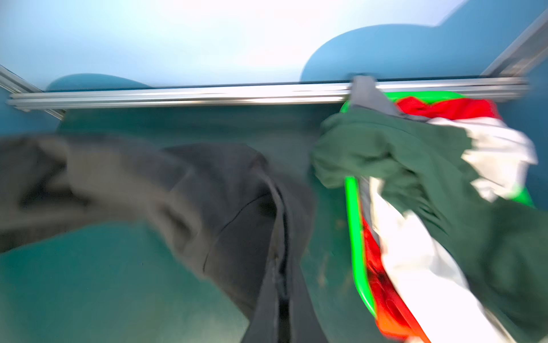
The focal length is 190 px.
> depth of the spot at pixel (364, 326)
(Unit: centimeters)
33.4 cm
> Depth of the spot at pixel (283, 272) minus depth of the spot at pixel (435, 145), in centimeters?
-24.3 cm
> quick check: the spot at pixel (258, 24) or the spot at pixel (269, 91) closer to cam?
The spot at pixel (258, 24)
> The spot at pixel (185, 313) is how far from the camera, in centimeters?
36.7 cm
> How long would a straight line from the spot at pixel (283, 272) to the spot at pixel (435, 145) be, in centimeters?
37.4 cm
